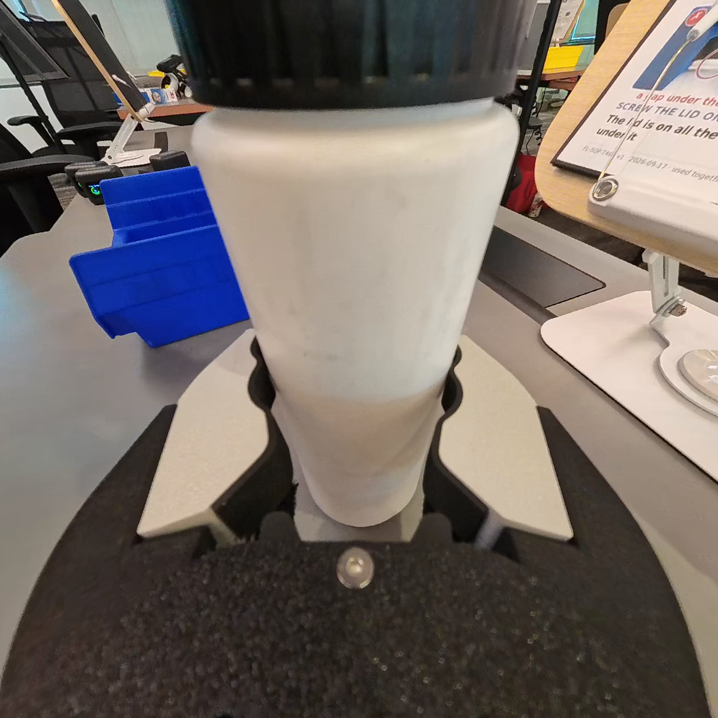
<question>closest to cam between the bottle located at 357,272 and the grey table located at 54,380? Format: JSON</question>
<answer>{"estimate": "bottle"}</answer>
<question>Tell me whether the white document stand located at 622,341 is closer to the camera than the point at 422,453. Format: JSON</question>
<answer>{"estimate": false}</answer>
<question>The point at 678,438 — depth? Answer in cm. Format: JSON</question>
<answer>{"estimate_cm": 20.1}</answer>
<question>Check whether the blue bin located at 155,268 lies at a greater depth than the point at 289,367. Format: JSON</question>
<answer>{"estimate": true}</answer>
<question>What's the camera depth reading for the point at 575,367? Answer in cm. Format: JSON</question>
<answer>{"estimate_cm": 25.0}</answer>
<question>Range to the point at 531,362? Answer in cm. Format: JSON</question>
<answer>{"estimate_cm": 25.9}</answer>
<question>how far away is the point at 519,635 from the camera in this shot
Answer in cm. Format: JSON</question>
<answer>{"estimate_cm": 4.2}</answer>
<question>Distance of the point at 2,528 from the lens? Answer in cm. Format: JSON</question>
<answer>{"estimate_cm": 18.3}</answer>
